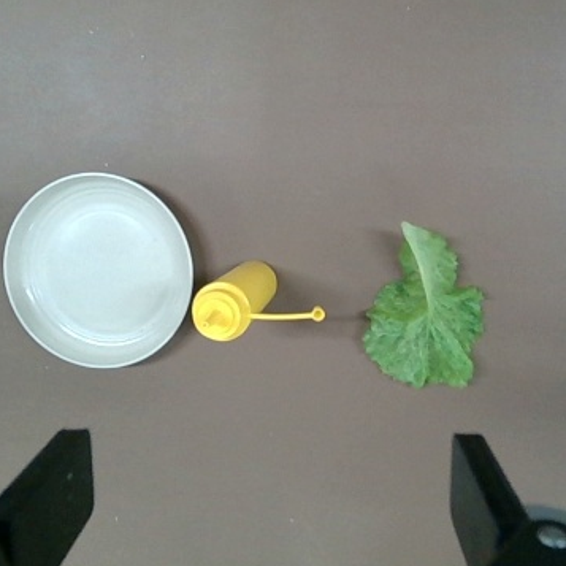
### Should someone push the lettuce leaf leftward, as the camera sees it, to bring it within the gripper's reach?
Yes

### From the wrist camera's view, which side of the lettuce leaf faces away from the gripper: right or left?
Right

